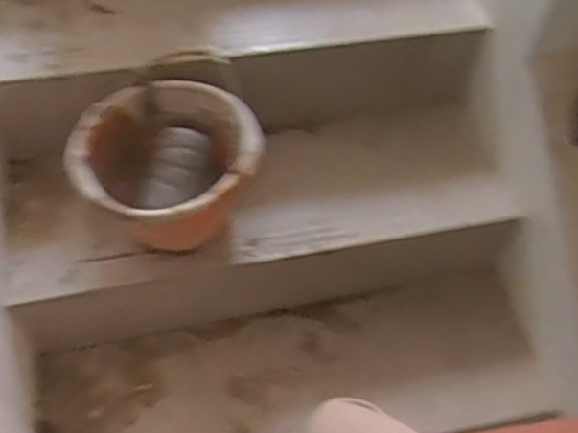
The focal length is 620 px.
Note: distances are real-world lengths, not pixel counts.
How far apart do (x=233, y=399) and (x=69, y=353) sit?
0.281 m

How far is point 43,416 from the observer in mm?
956

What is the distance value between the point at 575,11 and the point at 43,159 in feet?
2.904

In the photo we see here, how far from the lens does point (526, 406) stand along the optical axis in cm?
95.7

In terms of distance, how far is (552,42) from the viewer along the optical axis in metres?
1.038

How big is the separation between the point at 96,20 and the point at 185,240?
38.7 centimetres

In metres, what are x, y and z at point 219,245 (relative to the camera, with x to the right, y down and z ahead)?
(-0.113, 0.047, 1.009)

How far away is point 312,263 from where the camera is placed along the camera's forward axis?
109.6 cm

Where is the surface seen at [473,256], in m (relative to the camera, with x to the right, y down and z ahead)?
(0.333, 0.072, 1.117)

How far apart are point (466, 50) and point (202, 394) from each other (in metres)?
0.692

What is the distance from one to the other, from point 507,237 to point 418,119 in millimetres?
256

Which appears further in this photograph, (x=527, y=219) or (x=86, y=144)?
(x=527, y=219)

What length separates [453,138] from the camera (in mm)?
1100

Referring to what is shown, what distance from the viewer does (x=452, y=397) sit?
97.1 cm

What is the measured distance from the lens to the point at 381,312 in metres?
1.169

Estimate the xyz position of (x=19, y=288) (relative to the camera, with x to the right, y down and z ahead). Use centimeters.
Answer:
(-38.6, 10.4, 90.1)

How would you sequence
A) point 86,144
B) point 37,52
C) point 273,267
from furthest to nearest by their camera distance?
point 273,267 → point 37,52 → point 86,144

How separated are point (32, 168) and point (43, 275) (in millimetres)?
240

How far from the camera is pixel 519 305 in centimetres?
115.3

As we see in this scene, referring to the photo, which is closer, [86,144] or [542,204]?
[86,144]

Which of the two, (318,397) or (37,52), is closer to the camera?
(37,52)

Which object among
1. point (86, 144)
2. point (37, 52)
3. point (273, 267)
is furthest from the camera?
point (273, 267)

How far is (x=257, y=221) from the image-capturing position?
1051 millimetres
